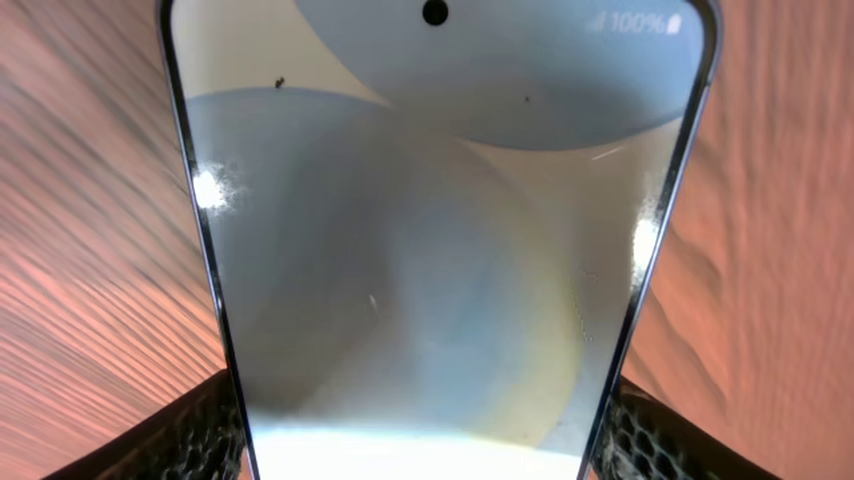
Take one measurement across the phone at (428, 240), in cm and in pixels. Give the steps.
Physical size ≈ 7.6 cm
Endpoints: (202, 240), (659, 240)
Size in the image = 659 − 202 = 457 px
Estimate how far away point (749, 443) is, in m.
0.212
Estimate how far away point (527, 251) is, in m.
0.072
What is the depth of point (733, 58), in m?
0.096
